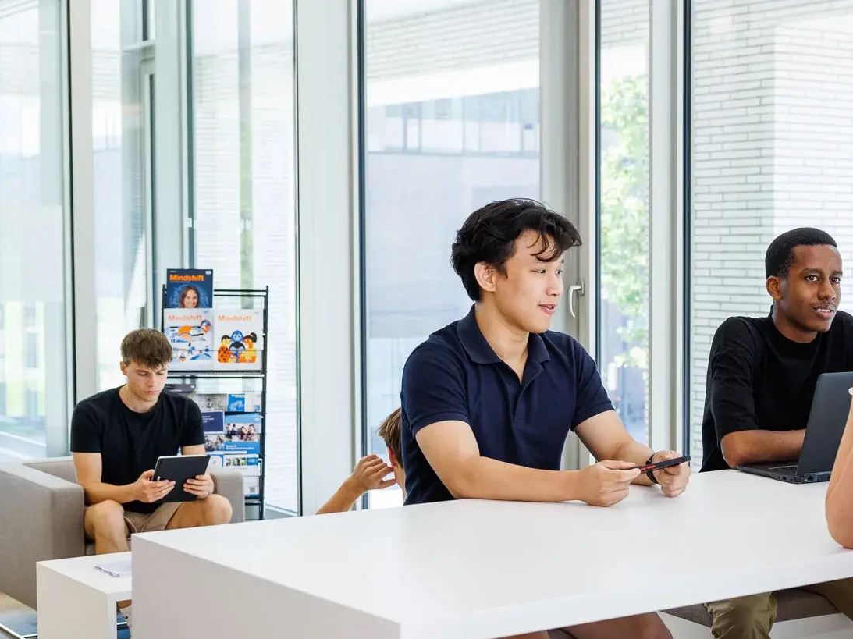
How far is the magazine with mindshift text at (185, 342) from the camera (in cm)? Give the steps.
Edge pixels: (188, 308), (188, 370)
True size ≈ 26.1 cm
Size in the image = 370 - 308 = 62 px
Focal length ≈ 1420 px
Distance = focal length · true size / size in the image = 1420 · 26.1 / 62 = 597.8 cm
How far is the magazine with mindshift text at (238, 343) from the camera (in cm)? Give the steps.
Edge pixels: (238, 309), (238, 370)
True size ≈ 25.9 cm
Size in the image = 370 - 309 = 61 px
Distance = focal length · true size / size in the image = 1420 · 25.9 / 61 = 602.9 cm
